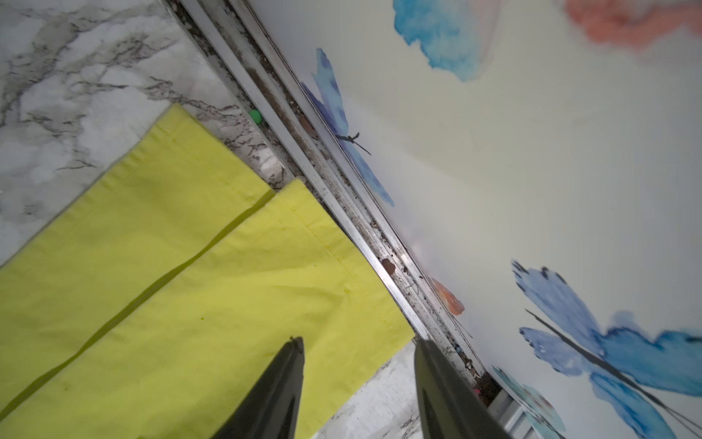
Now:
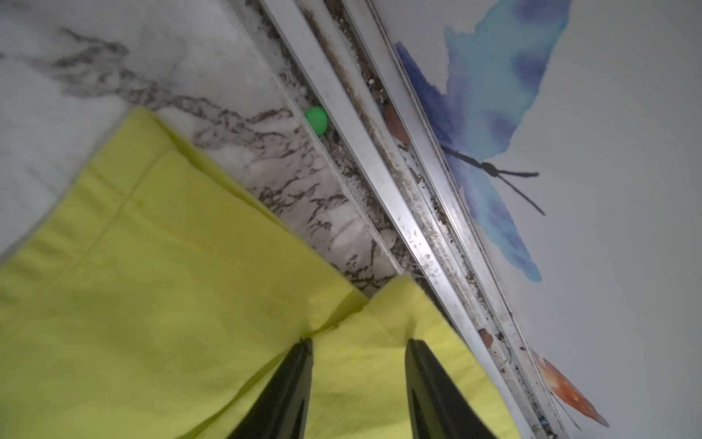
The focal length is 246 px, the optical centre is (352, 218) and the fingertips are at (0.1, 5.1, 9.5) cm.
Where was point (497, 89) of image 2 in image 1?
[333, 96]
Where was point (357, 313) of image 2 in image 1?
[271, 199]
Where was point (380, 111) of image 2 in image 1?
[297, 117]
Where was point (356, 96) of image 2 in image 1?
[281, 109]
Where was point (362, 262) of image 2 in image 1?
[277, 178]
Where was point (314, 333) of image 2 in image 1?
[252, 211]
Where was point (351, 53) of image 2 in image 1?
[279, 88]
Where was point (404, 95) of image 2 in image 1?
[310, 108]
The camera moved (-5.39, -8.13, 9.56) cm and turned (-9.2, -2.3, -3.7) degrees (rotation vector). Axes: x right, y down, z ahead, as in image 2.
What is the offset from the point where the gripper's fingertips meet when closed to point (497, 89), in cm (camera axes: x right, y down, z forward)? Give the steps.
Same point in image 1: (333, 96)
Lens distortion: small
Corrected for the turn = (333, 96) rotated by (9.2, 2.3, 3.7) degrees = (352, 42)
Disparity in x = 352 - 497 = -145 px
Pixels from centre = 352 - 352 = 0 px
Depth = (focal length · move right - pixels from centre · move ahead) / disparity = (246 · (-5.39) - 0 · 9.56) / (-145) = (-1325.94 - 0) / (-145) = -1325.94 / (-145) = 9.1 cm
Right of the camera ≈ 5.4 cm
Down from the camera ≈ -4.5 cm
From the fingertips = (right, down, depth) - fingertips = (5.4, -4.5, 9.1) - (0.1, 5.1, 9.5) = (5.3, -9.6, -0.4) cm
Would the fingertips close on that exact spot? no
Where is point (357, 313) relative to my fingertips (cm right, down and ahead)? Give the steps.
Same point in image 1: (271, 199)
Lens distortion: small
Corrected for the turn = (271, 199) rotated by (9.2, 2.3, 3.7) degrees = (282, 154)
Disparity in y = 154 - 313 = -159 px
Pixels from centre = 154 - 218 = -64 px
Depth = (focal length · move down - pixels from centre · move ahead) / disparity = (246 · (-8.13) - (-64) · 9.56) / (-159) = (-1999.98 - (-611.84)) / (-159) = -1388.14 / (-159) = 8.7 cm
Right of the camera ≈ 0.2 cm
Down from the camera ≈ 3.2 cm
From the fingertips = (right, down, depth) - fingertips = (0.2, 3.2, 8.7) - (0.1, 5.1, 9.5) = (0.1, -1.9, -0.8) cm
Would the fingertips close on that exact spot? no
